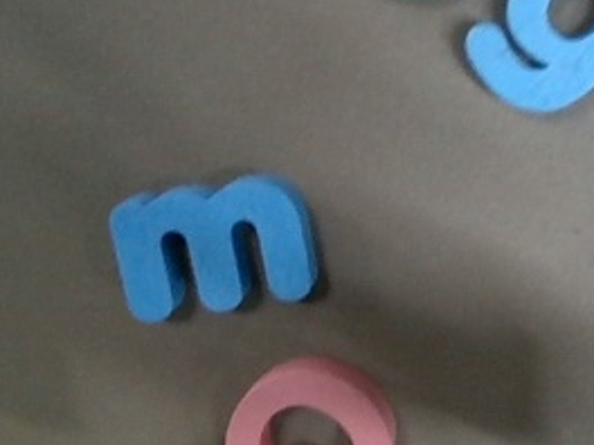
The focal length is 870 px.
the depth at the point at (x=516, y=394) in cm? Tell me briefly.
I'd estimate 17.3 centimeters.
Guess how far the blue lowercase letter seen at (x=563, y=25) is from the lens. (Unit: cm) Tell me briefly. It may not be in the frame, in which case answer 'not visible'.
Its depth is about 15.4 centimeters.
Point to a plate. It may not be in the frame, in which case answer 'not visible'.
not visible
